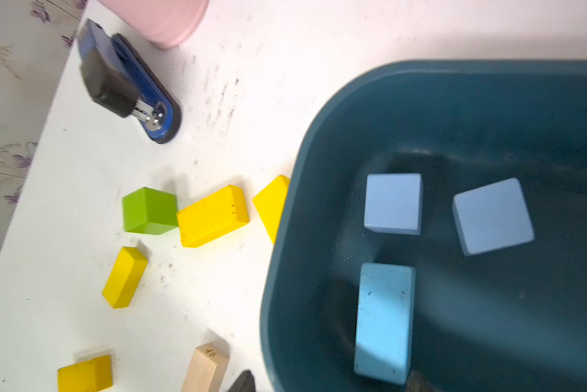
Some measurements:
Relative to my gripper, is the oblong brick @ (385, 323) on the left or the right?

Right

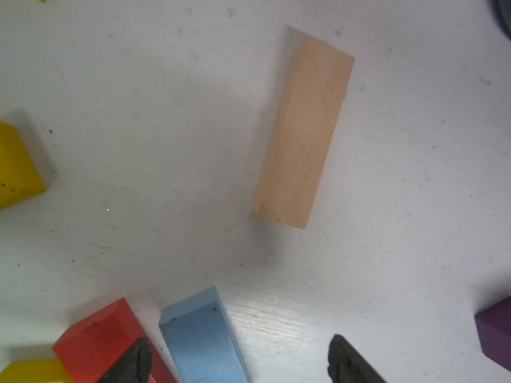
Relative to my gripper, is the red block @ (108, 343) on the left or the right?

Left

